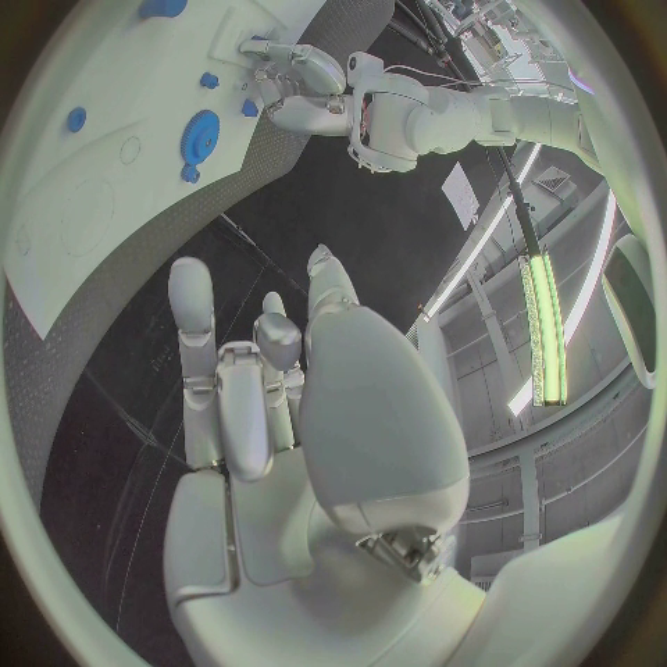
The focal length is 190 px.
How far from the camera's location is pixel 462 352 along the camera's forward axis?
105.87 inches

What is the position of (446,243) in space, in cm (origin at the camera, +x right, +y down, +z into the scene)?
(79.9, -47.9, 105.0)

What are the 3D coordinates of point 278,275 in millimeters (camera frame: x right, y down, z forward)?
(-257, -243, 949)

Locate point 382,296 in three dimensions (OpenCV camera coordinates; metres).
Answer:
(0.356, -0.188, 1.160)

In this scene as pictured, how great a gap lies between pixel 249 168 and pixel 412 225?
38.61 inches

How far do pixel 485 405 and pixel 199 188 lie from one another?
323.8cm

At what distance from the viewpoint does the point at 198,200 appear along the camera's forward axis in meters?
0.250

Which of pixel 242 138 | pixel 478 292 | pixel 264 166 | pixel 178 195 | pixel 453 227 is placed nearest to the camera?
pixel 178 195

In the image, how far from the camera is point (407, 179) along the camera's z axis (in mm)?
903

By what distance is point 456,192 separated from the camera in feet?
3.010

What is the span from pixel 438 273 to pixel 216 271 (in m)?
1.328

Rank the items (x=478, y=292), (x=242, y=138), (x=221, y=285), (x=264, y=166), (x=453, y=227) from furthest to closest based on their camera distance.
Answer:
(x=478, y=292) → (x=453, y=227) → (x=221, y=285) → (x=264, y=166) → (x=242, y=138)

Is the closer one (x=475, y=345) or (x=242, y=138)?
(x=242, y=138)

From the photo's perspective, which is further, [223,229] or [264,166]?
[223,229]

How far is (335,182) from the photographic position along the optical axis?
88.6 centimetres

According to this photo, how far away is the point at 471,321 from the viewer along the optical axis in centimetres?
259.4

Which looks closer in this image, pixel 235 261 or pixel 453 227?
pixel 235 261

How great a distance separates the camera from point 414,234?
3.366 ft

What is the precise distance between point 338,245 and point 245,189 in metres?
0.681

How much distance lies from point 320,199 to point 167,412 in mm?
1067

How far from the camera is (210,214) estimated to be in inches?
12.57

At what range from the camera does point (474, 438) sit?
78.20 inches

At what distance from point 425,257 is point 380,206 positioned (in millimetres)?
410
